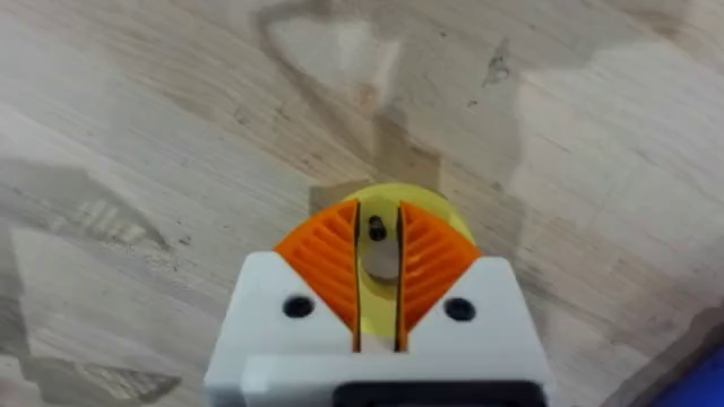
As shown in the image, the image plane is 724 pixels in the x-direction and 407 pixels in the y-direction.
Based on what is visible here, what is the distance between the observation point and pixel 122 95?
212mm

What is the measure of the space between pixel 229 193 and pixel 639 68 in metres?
0.21

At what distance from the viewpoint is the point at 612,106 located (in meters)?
0.20

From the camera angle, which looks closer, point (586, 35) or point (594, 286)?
point (586, 35)

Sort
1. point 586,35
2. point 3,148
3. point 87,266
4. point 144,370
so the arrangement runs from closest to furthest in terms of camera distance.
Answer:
point 586,35 → point 3,148 → point 87,266 → point 144,370

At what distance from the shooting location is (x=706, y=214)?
0.712 feet

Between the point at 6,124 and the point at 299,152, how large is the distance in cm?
15.8

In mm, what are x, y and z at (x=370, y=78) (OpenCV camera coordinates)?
(2, -58, 202)

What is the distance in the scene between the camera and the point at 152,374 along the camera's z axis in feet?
0.91

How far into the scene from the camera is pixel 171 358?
0.27m

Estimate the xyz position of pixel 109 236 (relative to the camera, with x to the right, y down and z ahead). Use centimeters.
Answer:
(-15.1, 2.3, 24.1)

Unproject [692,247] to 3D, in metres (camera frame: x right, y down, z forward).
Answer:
(0.177, 0.027, 0.224)

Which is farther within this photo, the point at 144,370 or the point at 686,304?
the point at 144,370

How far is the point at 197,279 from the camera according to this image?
249mm

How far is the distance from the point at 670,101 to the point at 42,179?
331 mm

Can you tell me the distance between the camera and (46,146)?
0.22 meters

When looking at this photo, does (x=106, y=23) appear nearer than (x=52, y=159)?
Yes

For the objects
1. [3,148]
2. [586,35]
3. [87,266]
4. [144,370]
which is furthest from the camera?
[144,370]

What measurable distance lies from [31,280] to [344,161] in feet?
0.70

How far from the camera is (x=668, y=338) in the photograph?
0.24 metres

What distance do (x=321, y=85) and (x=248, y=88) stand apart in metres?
0.04

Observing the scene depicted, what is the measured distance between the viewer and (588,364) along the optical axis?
0.25 m

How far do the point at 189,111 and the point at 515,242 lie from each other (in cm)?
18.7
